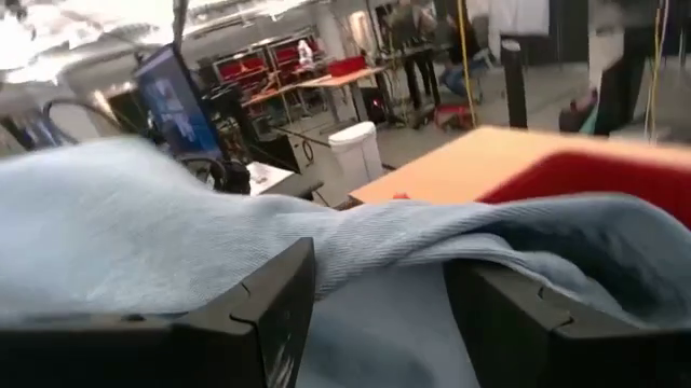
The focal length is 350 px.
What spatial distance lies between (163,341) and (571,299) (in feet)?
0.232

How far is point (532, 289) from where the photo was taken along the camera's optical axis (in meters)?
0.071

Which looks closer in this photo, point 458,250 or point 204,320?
point 204,320

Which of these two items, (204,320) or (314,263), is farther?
(314,263)

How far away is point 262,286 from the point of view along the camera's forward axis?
72 millimetres

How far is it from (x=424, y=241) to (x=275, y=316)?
0.045m

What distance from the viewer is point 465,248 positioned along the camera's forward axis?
0.089 metres

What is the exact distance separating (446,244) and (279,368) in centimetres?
5.0

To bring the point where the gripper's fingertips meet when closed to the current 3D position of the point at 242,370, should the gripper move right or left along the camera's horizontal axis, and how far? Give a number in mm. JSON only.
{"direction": "left", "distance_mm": 26}

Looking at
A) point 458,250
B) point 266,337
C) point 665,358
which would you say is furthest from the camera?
point 458,250

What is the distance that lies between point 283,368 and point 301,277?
0.020 meters

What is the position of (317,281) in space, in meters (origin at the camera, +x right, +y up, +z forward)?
(-0.009, -0.025, 0.102)

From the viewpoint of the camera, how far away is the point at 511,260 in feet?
0.282

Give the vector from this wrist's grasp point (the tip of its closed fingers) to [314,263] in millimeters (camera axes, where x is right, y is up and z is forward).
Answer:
(-20, -1, -9)

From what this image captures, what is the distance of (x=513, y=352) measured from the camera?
69 mm

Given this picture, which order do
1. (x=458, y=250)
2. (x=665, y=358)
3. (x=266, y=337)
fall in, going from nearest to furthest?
(x=665, y=358)
(x=266, y=337)
(x=458, y=250)

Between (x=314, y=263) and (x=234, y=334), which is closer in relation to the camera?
(x=234, y=334)

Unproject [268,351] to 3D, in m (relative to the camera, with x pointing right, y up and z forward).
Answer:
(-0.014, -0.028, 0.061)

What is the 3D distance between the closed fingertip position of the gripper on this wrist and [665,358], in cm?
7.4

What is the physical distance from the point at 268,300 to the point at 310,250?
0.030 metres

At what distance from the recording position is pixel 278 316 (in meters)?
0.066

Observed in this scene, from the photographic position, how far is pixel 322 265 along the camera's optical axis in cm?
10.4

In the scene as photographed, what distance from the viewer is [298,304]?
0.081 meters

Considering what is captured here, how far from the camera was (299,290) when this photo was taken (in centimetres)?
8.1

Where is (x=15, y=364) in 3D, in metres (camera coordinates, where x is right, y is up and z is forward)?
(-0.033, -0.017, 0.035)
